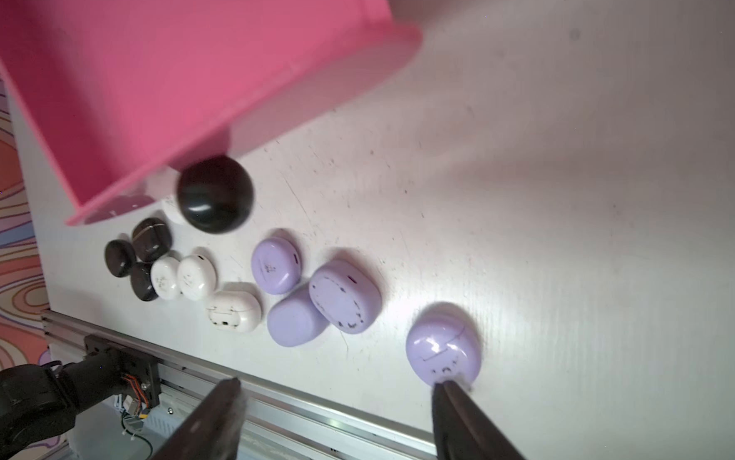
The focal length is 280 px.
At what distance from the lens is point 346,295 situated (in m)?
0.211

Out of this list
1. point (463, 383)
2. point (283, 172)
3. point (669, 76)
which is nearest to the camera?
point (669, 76)

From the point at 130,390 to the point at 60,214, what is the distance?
0.307m

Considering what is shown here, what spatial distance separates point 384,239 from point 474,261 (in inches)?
2.62

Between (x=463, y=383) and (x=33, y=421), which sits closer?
(x=463, y=383)

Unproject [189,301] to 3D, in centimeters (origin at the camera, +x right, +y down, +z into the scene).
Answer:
(-22.0, 8.3, 32.5)

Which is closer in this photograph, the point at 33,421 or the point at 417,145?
the point at 417,145

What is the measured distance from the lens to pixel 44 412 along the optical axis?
0.991 ft

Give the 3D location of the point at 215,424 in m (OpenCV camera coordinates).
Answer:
(-0.041, 0.049, 0.071)

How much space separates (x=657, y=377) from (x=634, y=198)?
97 mm

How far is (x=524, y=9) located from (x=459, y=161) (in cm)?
8.6

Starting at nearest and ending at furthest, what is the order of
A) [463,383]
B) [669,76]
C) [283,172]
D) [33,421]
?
1. [669,76]
2. [463,383]
3. [283,172]
4. [33,421]

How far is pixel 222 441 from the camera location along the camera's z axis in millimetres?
75

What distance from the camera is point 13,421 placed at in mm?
275

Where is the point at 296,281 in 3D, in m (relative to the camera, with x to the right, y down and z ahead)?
(-0.066, 0.045, 0.251)

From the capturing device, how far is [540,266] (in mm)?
189

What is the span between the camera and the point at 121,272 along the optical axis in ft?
1.146

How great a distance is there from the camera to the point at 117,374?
37.6 centimetres

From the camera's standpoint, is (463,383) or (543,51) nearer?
(543,51)

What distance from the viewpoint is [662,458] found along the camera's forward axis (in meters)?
0.178

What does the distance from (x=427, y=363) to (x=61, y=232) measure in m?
0.622

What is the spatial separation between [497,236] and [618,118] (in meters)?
0.083

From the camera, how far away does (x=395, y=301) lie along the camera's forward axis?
0.748 feet
